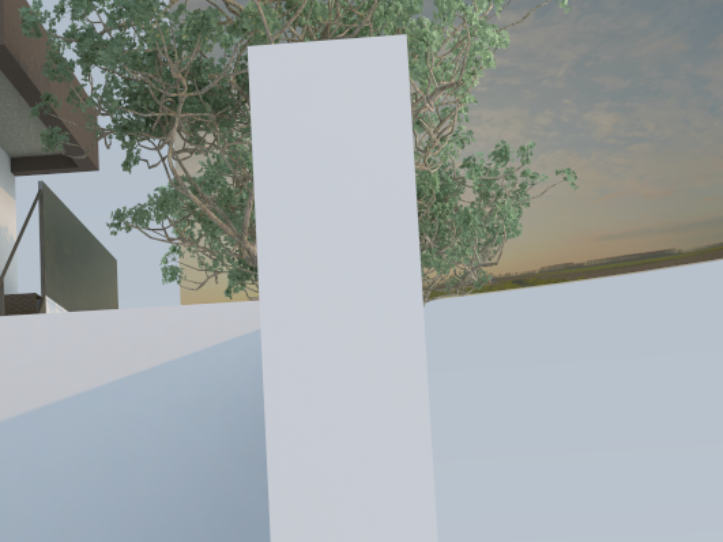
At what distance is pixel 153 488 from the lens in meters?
7.44

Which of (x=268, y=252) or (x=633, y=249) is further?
(x=633, y=249)

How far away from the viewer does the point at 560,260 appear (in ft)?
68.4

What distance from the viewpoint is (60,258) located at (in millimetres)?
11030

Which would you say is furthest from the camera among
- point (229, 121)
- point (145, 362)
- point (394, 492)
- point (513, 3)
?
point (513, 3)

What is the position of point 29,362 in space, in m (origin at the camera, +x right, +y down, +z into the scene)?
(-2.14, 0.59, 7.62)

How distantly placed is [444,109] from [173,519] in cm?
579

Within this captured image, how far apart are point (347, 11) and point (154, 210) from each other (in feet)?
9.25

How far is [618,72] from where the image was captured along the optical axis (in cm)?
2102

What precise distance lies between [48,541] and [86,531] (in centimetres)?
25

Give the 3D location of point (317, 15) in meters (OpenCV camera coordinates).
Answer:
(-0.33, -1.89, 9.26)

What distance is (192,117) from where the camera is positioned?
973 cm

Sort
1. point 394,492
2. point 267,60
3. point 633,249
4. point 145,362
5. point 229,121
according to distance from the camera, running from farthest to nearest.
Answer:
point 633,249 → point 229,121 → point 145,362 → point 267,60 → point 394,492

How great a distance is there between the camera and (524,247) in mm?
21123

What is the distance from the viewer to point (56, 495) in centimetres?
744

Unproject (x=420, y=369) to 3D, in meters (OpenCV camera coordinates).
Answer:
(0.17, 0.29, 3.55)

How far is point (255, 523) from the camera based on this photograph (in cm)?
739

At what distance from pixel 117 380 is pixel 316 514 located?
4.37 meters

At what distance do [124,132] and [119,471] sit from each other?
3392mm

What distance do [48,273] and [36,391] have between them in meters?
3.13

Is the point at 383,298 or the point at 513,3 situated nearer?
the point at 383,298

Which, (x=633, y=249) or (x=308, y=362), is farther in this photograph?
(x=633, y=249)

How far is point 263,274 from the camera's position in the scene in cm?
361
